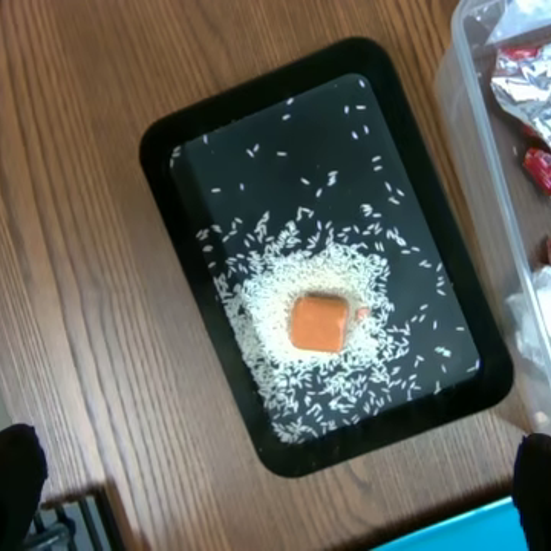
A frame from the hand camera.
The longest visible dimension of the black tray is 289 mm.
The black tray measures 199 mm across.
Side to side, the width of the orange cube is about 39 mm.
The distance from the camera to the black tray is 369 mm.
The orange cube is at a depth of 355 mm.
